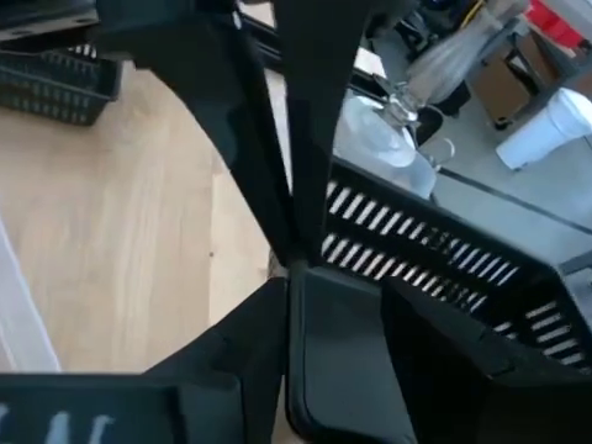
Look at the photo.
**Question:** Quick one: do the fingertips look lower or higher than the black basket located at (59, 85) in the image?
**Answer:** lower

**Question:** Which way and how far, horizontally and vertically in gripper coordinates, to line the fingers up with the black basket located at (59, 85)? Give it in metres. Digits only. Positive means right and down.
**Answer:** -0.188, -0.048

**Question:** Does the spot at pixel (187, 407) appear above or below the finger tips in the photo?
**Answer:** below

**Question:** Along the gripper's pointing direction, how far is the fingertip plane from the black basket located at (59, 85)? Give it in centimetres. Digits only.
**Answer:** 21.9

